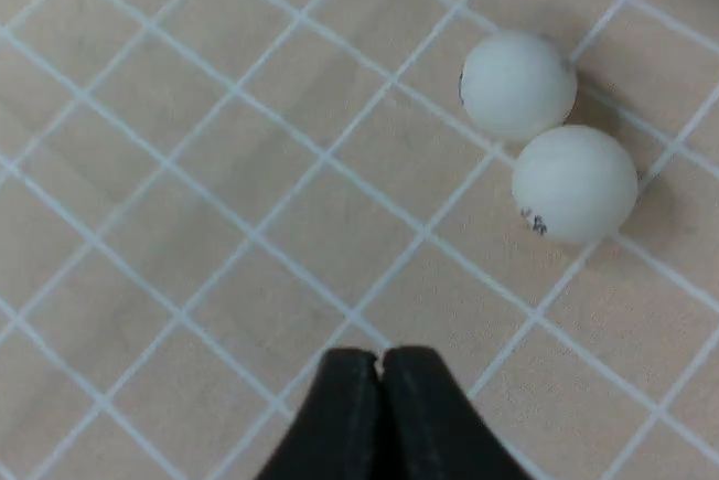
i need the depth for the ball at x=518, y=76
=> 13.0 in
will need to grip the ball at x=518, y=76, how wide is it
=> 1.4 in
